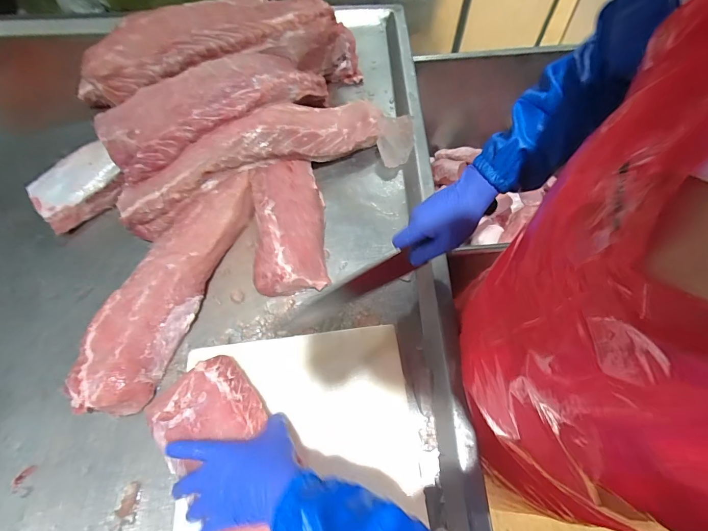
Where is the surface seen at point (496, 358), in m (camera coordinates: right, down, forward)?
(0.138, 0.090, 0.352)

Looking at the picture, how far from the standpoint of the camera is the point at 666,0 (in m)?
0.260

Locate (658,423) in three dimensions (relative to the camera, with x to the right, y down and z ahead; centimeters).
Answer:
(14.3, 7.4, 17.1)

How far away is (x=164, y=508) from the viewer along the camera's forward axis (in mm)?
460

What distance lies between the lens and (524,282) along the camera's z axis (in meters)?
0.299

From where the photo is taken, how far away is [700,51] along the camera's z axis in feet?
0.548

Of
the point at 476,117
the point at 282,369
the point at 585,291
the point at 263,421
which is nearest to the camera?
the point at 585,291

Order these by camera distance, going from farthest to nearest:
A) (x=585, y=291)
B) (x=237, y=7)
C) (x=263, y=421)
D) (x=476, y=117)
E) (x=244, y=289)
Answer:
(x=476, y=117) > (x=237, y=7) > (x=244, y=289) > (x=263, y=421) > (x=585, y=291)

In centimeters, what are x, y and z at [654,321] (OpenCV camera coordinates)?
(14.1, 2.7, 17.1)

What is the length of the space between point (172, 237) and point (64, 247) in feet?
0.715

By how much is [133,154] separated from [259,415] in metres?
0.481

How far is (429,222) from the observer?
46.6 centimetres

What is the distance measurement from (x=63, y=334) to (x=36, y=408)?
0.107 metres

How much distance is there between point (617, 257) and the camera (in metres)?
0.192

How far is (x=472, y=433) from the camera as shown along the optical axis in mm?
477

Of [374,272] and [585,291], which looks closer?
[585,291]

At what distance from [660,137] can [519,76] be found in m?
1.254

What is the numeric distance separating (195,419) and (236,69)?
0.556m

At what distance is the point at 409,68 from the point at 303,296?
57.6 cm

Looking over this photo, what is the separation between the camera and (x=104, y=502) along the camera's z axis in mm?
462

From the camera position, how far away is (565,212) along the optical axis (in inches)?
10.24

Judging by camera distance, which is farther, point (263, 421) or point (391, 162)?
point (391, 162)

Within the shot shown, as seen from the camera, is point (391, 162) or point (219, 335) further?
point (391, 162)
